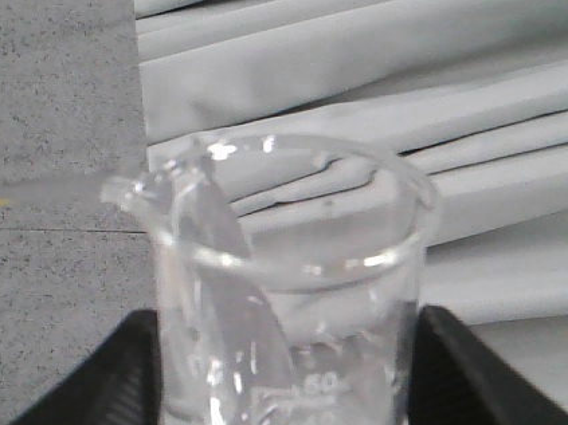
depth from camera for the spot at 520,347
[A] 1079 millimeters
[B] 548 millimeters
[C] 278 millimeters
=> B
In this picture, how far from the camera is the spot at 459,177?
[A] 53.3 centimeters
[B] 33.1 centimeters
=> A
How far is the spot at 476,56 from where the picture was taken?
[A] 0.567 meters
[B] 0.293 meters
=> A
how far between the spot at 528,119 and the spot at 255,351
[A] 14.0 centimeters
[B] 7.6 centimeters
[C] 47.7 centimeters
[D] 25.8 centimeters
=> C
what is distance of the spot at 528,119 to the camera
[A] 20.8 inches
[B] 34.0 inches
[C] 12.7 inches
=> A
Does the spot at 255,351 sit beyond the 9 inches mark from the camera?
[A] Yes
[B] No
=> B
